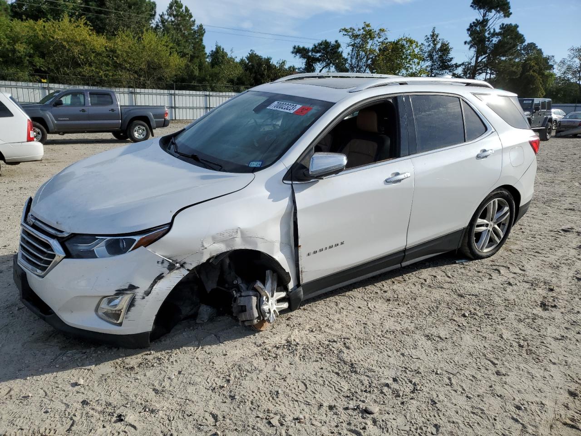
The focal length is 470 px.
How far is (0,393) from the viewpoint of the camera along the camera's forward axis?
274 centimetres

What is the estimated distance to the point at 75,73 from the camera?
3744 centimetres

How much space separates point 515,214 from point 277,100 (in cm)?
296

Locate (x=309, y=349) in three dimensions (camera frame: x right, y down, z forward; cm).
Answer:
(13, 93, 330)

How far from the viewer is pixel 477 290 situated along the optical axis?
434 cm

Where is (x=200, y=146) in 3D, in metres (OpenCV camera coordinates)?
(-0.75, -0.60, 3.91)

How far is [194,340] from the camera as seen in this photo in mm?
3346

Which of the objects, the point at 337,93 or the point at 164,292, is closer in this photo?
the point at 164,292

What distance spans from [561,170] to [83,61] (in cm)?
3725

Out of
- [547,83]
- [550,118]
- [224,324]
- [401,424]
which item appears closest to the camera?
[401,424]

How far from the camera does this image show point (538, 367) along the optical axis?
10.4ft

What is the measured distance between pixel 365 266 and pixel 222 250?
1.35 metres

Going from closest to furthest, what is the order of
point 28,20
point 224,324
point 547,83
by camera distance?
point 224,324 < point 28,20 < point 547,83

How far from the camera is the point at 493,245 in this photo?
5082 mm

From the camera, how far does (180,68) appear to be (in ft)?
148

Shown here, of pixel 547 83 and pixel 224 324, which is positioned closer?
pixel 224 324

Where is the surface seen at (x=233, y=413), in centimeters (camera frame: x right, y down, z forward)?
(-32, 111, 266)

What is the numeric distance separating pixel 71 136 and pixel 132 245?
17.3 meters

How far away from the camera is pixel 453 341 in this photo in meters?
3.48

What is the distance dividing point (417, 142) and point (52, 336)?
3.22 m

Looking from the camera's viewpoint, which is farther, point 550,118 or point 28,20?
point 28,20

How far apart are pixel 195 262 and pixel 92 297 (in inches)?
25.0

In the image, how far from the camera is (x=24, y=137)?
9.00 metres
